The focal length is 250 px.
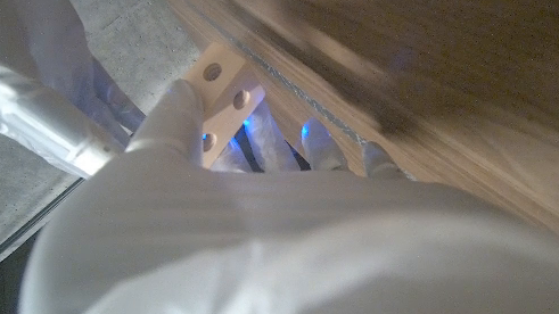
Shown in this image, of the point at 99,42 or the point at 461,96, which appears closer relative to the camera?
the point at 461,96

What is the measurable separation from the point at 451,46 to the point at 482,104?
2.9cm

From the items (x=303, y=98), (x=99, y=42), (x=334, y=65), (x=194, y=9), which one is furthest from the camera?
(x=99, y=42)

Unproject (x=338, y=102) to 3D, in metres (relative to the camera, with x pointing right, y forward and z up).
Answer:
(0.055, 0.233, 0.045)

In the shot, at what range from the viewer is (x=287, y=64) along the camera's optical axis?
0.274 m

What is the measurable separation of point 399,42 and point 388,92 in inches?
1.50

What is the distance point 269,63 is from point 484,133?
0.247 m

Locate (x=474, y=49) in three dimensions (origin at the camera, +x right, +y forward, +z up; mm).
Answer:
(79, 102, 40)

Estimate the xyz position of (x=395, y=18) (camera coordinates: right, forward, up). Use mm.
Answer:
(57, 124, 62)

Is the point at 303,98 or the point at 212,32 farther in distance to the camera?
the point at 212,32

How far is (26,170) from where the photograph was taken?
0.679 metres

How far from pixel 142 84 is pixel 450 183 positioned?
77.9 cm

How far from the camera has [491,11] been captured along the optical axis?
8.9cm

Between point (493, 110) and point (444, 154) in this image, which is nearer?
point (493, 110)

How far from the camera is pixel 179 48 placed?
2.414ft

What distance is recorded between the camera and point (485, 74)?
0.341ft

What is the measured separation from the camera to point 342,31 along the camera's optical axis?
0.531 feet

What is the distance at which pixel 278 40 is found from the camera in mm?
250

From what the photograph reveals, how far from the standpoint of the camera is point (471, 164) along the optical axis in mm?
144

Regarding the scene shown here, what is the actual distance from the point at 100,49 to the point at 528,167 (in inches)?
31.10

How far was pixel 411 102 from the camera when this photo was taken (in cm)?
15.3

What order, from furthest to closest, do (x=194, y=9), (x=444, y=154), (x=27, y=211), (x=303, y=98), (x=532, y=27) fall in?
(x=27, y=211) → (x=194, y=9) → (x=303, y=98) → (x=444, y=154) → (x=532, y=27)

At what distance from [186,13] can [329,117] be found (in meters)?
0.431
